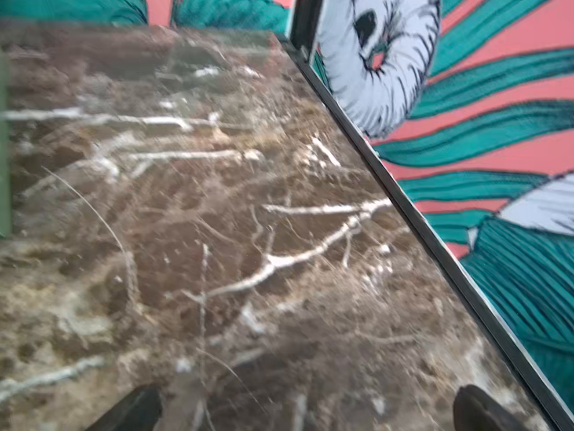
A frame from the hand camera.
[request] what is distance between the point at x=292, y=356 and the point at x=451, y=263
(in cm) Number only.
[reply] 17.9
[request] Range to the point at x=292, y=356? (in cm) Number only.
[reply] 17.2
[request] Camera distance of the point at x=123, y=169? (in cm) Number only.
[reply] 23.2
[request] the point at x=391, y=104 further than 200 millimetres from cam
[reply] Yes
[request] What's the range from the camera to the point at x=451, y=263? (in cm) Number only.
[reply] 26.3
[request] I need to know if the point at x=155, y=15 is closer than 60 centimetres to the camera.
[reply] Yes
